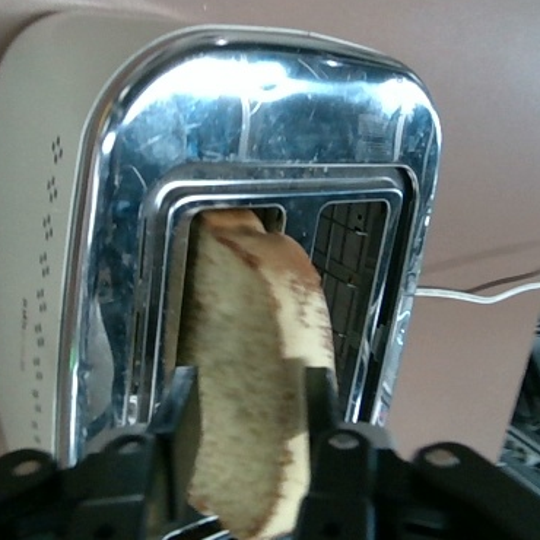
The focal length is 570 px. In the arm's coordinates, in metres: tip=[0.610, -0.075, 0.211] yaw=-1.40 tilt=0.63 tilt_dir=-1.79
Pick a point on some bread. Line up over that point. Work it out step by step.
Bread: at (253, 380)
Spot straight below the gripper: (219, 363)
Error right in the image: about 0.007 m
Error up in the image: about -0.003 m
Image right, in the arm's axes = (cos(yaw), sin(yaw)) = (cos(-1.40), sin(-1.40)) = (0.170, -0.985)
Image up, in the arm's axes = (-sin(yaw), cos(yaw)) = (0.985, 0.170)
Move = error right * image right + error up * image up = 0.007 * (0.170, -0.985) + (-0.003) * (0.985, 0.170) = (-0.002, -0.007) m
Goal = tip + move = (0.610, -0.075) + (-0.002, -0.007) = (0.608, -0.082) m
Distance to move = sqrt((-0.002)^2 + (-0.007)^2) = 0.007 m
Already lined up (within 0.02 m)? 0.007 < 0.02, so yes
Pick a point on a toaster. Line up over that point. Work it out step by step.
Toaster: at (38, 279)
Spot straight below the gripper: (219, 363)
Error right in the image: about -0.041 m
Error up in the image: about 0.018 m
Image right, in the arm's axes = (cos(yaw), sin(yaw)) = (cos(-1.40), sin(-1.40)) = (0.170, -0.985)
Image up, in the arm's axes = (-sin(yaw), cos(yaw)) = (0.985, 0.170)
Move = error right * image right + error up * image up = -0.041 * (0.170, -0.985) + 0.018 * (0.985, 0.170) = (0.011, 0.043) m
Goal = tip + move = (0.610, -0.075) + (0.011, 0.043) = (0.621, -0.032) m
Distance to move = sqrt(0.011^2 + 0.043^2) = 0.044 m
Already lined up (within 0.02 m)? 0.044 >= 0.02, so no
